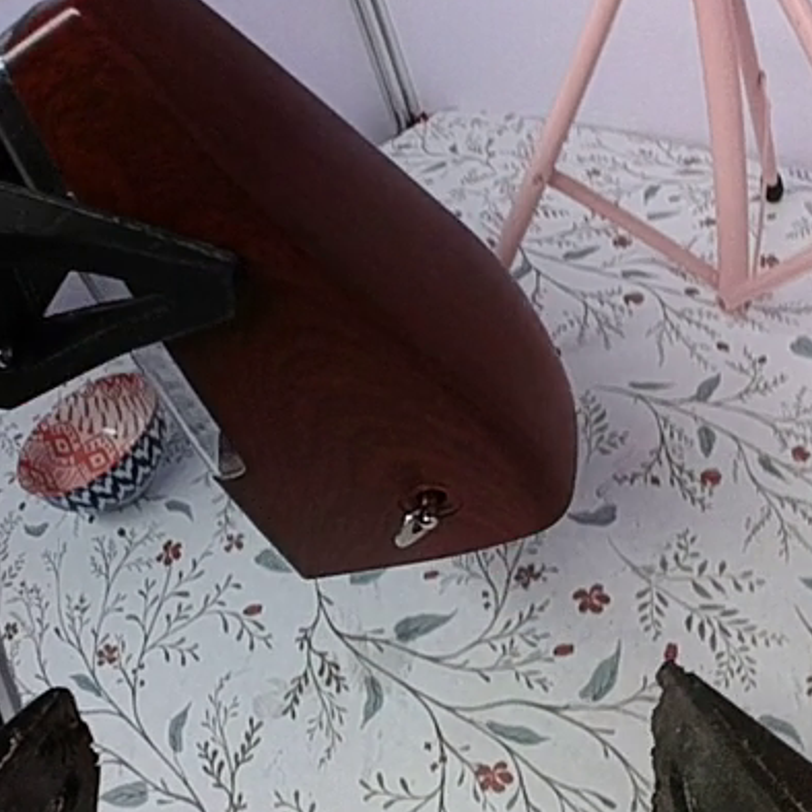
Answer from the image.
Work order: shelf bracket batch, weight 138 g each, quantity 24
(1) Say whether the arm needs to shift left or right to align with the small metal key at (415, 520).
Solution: My answer: right.
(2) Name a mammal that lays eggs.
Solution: The platypus is a mammal that lays eggs.
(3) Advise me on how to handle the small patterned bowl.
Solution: Grip it gently by the rim and keep it level, as it may chip or break if dropped.
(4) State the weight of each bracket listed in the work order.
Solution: Each bracket weighs 138 g.
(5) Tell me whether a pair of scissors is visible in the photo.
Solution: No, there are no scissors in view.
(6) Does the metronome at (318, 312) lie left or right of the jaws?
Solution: It's left for the metronome at (318, 312).
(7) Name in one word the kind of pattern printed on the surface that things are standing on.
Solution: Floral
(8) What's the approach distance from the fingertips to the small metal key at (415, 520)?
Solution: 11.0 centimeters along the approach axis.
